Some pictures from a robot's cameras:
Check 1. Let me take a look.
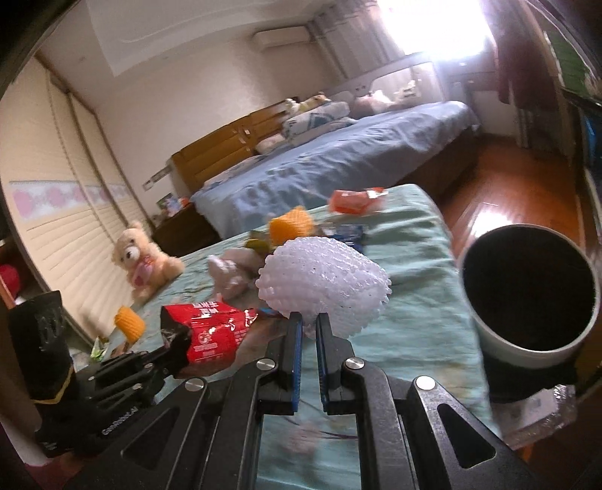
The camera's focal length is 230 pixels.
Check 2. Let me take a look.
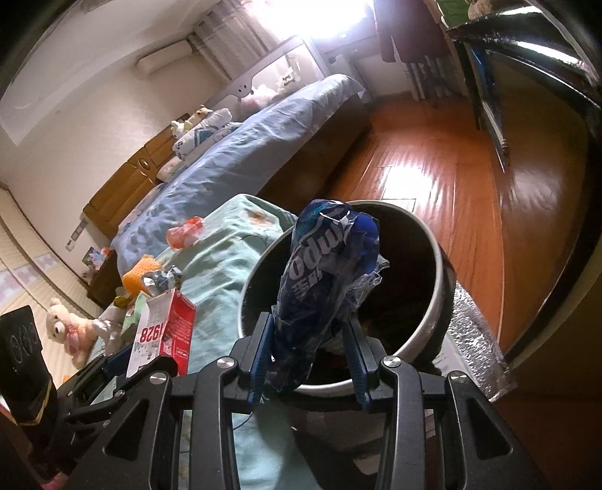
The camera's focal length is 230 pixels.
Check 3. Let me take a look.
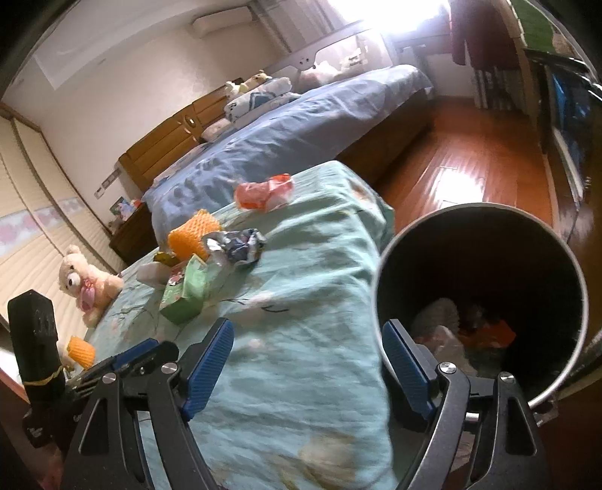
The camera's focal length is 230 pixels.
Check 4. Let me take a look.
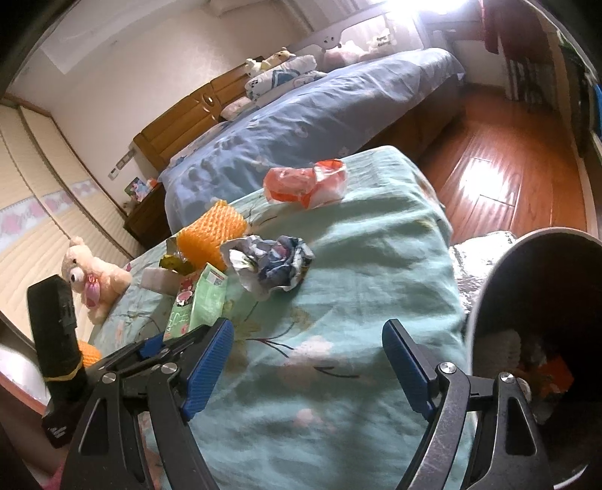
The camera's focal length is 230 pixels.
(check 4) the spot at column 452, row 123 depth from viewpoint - 4 ft
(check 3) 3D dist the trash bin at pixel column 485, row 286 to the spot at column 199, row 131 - 9 ft
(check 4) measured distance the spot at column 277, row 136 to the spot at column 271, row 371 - 2 ft
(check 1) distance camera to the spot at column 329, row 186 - 2 ft
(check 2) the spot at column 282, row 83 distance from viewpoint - 5 ft
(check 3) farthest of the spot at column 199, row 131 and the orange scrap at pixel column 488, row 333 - The spot at column 199, row 131
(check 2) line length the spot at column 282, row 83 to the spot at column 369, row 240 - 7 ft
